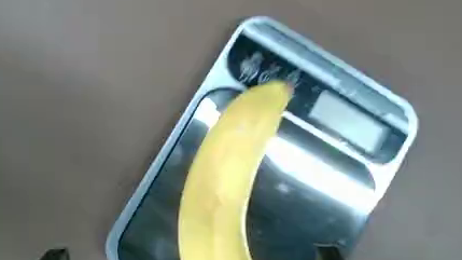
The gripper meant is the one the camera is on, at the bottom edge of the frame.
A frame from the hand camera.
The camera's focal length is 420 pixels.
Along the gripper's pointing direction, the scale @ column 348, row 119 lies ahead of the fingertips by 5.4 in.
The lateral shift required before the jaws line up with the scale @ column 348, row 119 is 3.8 in right.
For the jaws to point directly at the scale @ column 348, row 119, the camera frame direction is up.
